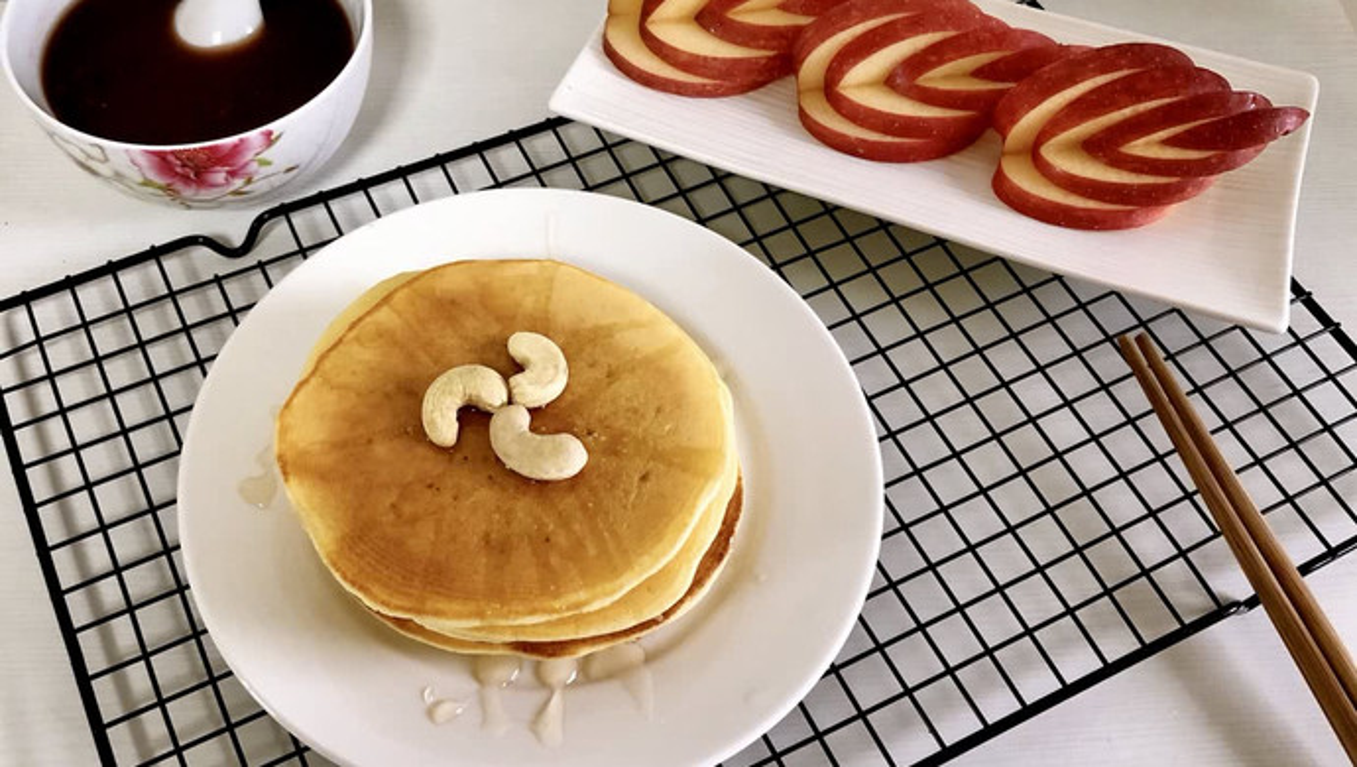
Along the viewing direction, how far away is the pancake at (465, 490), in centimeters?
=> roughly 50 cm
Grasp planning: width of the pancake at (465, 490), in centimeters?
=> roughly 12 cm
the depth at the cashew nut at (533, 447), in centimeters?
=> roughly 50 cm
